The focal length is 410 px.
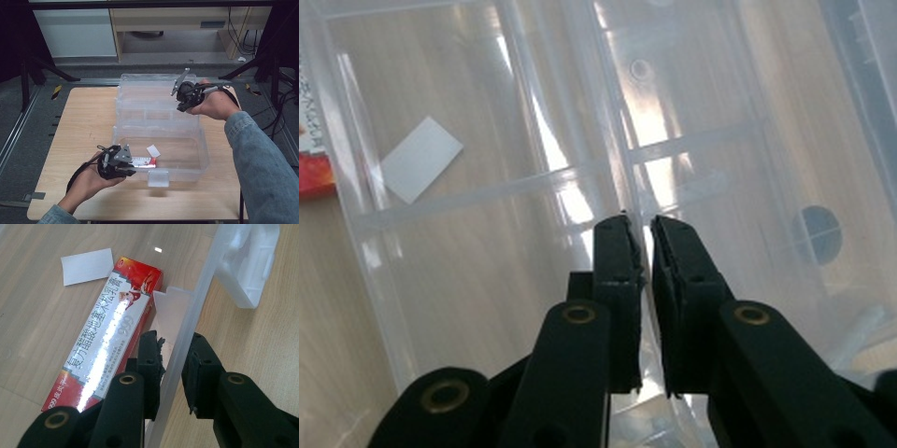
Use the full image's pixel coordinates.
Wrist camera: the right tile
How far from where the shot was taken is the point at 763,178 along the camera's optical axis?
318 millimetres

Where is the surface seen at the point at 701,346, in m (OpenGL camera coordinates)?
(0.020, -0.024, -0.078)

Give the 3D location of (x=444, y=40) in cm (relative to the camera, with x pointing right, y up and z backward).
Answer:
(-10.6, 12.7, -28.0)

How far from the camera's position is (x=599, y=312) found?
7.3 centimetres

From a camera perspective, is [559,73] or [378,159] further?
[559,73]

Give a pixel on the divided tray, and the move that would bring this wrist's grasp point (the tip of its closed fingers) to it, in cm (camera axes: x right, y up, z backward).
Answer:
(677, 140), offset (5.0, 7.0, -19.6)

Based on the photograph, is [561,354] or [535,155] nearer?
[561,354]

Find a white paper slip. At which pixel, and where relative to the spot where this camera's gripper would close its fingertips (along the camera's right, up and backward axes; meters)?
[422, 159], offset (-0.125, 0.049, -0.154)

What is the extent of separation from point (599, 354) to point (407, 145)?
24.8cm

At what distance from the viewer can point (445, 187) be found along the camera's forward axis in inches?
10.63

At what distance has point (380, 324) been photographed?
251mm

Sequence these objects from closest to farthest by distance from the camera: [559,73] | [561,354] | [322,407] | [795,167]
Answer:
[561,354], [322,407], [559,73], [795,167]

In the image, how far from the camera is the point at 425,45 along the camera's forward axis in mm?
276

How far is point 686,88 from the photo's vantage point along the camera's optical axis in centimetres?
31.5

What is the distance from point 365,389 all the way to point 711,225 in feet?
0.834

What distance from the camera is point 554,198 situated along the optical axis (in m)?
0.284

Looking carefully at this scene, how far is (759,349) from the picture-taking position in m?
0.062

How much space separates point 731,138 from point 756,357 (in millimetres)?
284
